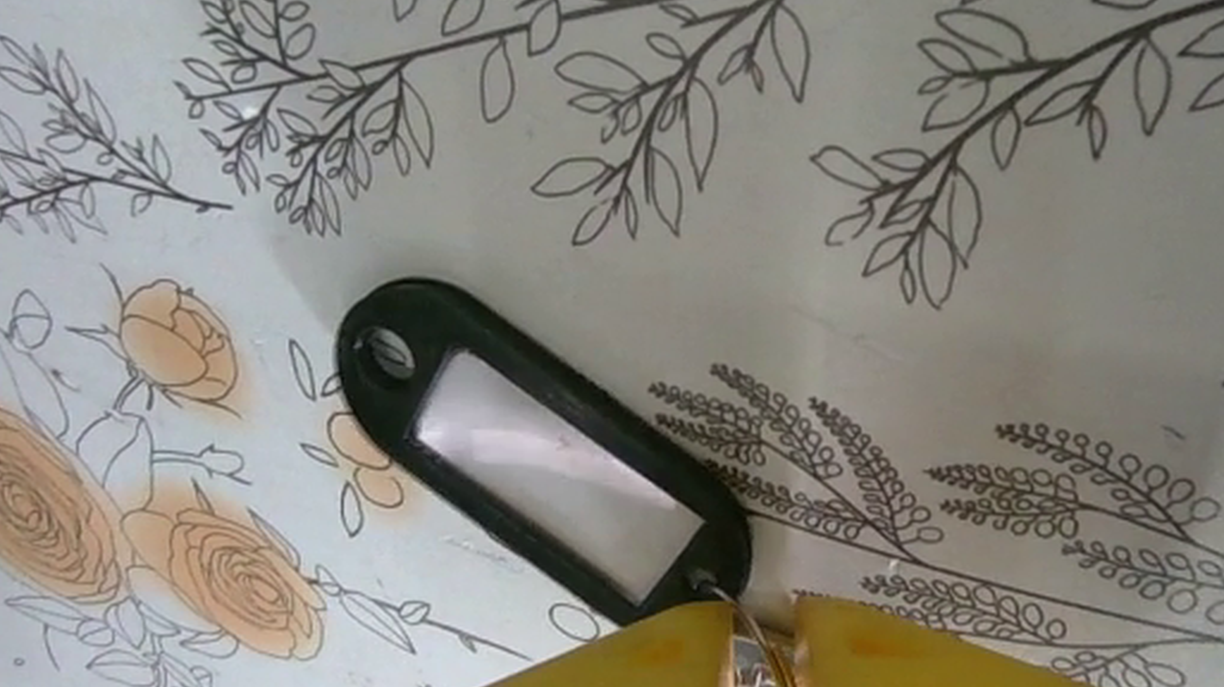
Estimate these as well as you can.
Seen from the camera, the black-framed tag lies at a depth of 10 centimeters.
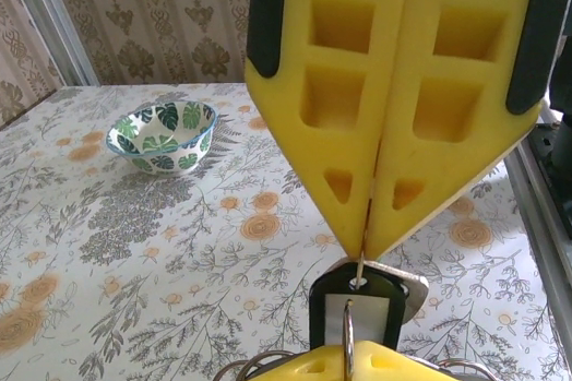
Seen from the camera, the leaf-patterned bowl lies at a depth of 53 centimeters.
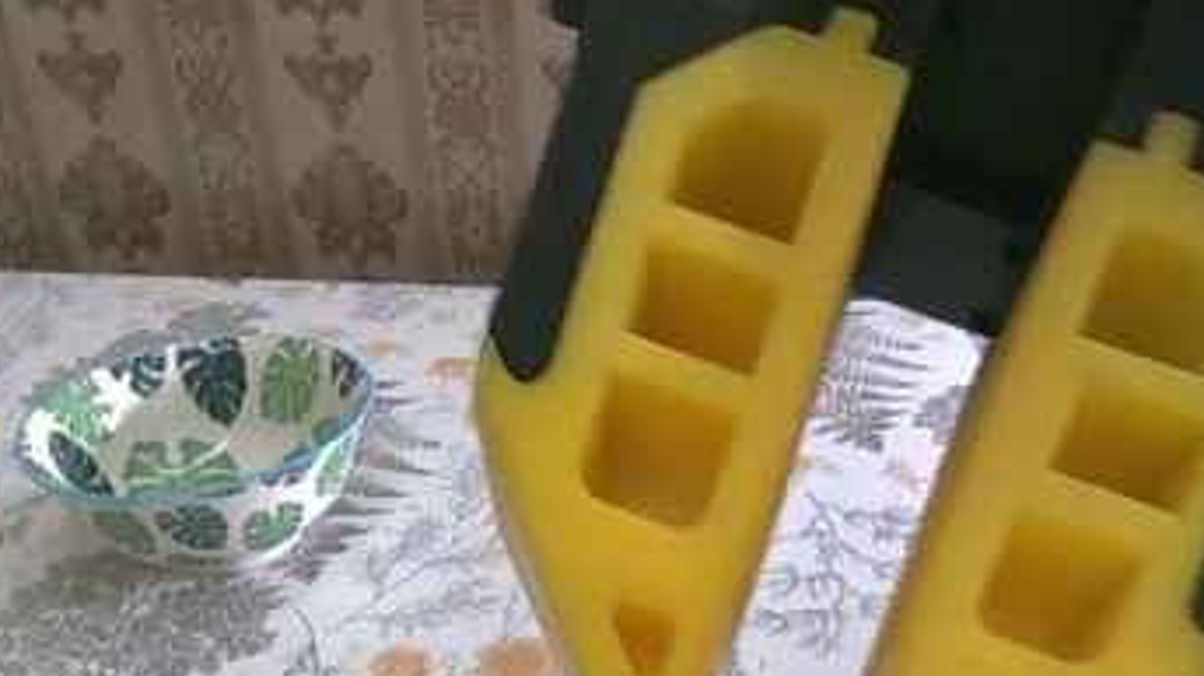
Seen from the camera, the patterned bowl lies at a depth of 53 centimeters.
